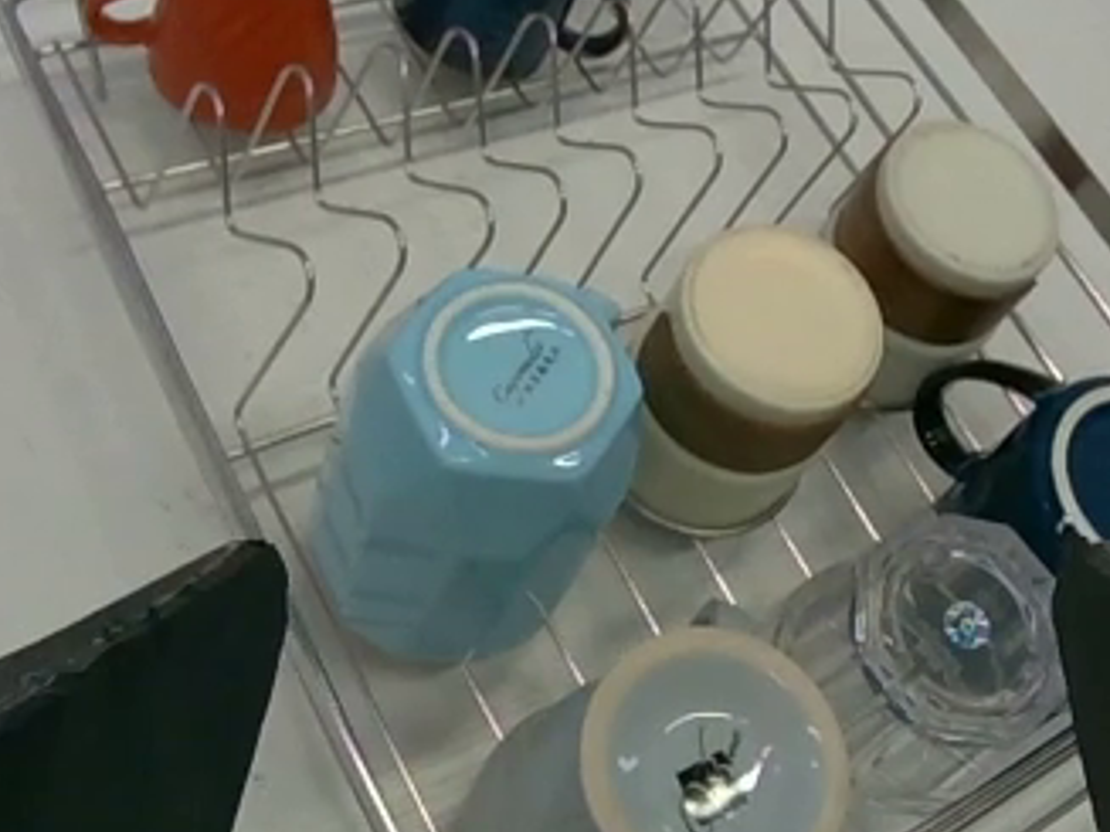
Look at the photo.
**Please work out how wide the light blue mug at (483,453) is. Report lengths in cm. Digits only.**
7.2

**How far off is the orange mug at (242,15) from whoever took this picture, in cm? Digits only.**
42.9

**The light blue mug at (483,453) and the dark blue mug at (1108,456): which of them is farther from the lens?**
dark blue mug

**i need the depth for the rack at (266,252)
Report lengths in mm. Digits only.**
469

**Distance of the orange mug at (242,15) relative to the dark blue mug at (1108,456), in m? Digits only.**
0.310

